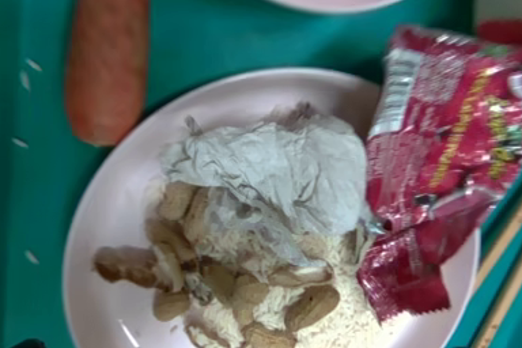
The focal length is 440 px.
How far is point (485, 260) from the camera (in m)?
0.23
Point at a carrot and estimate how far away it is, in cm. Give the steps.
Position in the image: (105, 76)
Edges: (69, 52), (145, 54)
Apparent size = √((145 - 69)² + (54 - 52)²) = 76 px
True size ≈ 2.6 cm
Depth = focal length × true size / apparent size = 440 × 2.6 / 76 = 15.1 cm
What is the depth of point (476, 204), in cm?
17.5
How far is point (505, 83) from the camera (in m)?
0.14
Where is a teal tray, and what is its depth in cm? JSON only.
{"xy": [223, 34], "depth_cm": 17.8}
